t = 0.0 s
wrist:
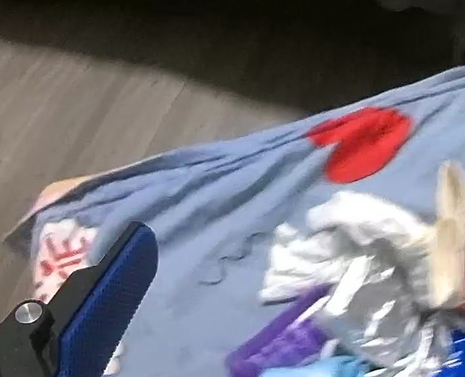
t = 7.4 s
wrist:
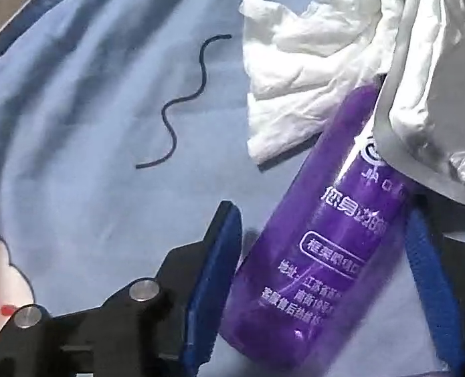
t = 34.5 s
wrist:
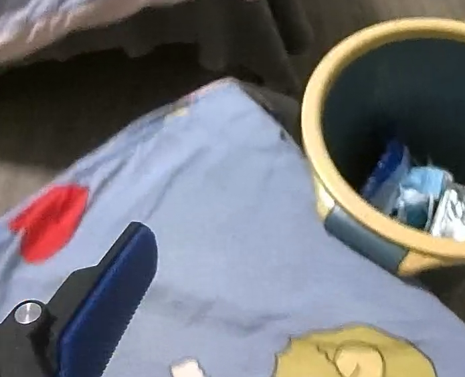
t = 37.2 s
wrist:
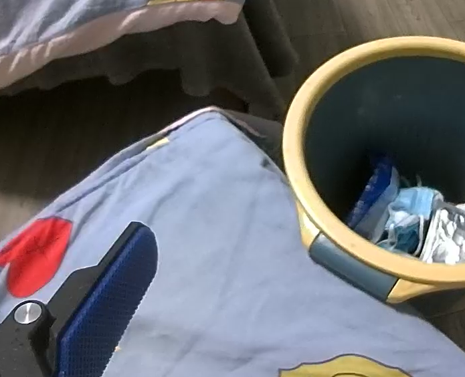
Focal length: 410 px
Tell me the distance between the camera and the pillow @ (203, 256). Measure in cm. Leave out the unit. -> 32.7
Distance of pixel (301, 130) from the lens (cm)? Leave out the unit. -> 33.7
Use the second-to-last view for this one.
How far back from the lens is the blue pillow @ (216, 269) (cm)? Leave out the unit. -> 31.6
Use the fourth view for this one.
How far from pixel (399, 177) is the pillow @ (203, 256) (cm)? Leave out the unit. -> 27.2
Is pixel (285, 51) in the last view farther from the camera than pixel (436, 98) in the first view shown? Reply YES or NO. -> YES.
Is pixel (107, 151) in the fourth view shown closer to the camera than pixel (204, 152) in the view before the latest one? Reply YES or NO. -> NO.
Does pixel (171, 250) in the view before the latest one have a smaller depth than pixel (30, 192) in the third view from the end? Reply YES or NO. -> NO.
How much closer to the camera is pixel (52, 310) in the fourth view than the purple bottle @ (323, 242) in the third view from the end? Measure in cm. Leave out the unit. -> 2.2
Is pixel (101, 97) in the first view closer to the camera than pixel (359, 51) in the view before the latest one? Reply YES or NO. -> NO.
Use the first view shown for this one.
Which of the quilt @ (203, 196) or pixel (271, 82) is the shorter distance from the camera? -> quilt @ (203, 196)
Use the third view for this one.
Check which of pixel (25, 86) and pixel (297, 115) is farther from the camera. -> pixel (25, 86)
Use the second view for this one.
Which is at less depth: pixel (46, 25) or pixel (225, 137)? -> pixel (225, 137)
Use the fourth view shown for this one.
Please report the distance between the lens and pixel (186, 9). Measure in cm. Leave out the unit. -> 35.7
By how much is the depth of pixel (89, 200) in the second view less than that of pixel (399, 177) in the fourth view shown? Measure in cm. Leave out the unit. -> 31.0
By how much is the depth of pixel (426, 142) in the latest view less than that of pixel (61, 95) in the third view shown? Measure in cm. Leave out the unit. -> 35.1
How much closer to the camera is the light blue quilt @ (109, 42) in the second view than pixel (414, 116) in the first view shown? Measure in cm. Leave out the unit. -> 16.6
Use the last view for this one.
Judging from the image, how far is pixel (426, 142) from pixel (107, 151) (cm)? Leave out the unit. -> 53.6
